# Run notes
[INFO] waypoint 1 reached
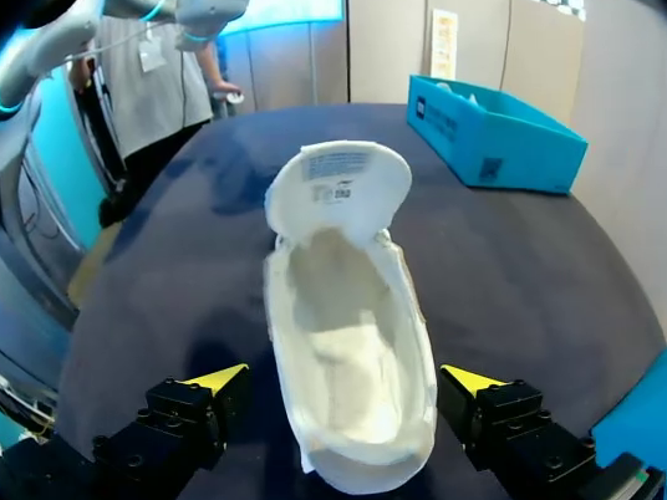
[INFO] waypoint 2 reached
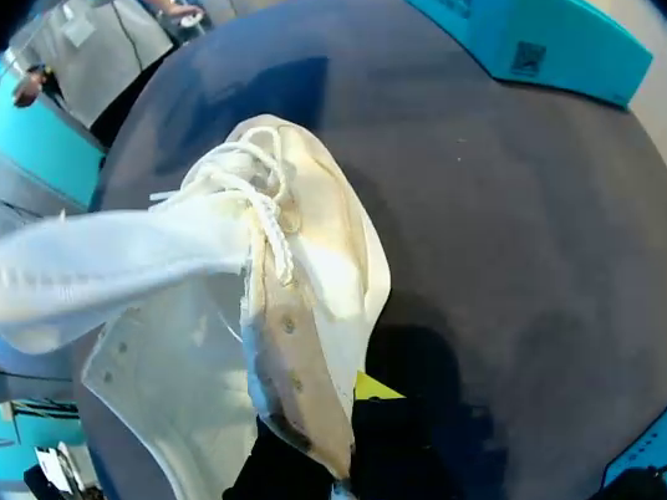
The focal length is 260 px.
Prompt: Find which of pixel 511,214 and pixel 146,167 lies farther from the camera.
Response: pixel 146,167

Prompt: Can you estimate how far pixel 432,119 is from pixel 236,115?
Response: 21.1 centimetres

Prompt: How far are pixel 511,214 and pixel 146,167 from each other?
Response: 41.9 centimetres

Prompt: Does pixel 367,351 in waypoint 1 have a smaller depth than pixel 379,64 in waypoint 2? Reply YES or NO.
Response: YES

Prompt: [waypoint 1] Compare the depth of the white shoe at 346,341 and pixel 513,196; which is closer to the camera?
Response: the white shoe at 346,341

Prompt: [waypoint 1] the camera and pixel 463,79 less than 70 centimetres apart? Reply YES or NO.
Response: NO

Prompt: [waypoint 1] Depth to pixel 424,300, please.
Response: 25.0 centimetres

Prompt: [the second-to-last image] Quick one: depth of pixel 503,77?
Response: 166.2 centimetres

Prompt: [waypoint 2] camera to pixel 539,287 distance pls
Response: 13.7 centimetres

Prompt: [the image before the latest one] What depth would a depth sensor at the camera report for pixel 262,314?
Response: 24.9 centimetres

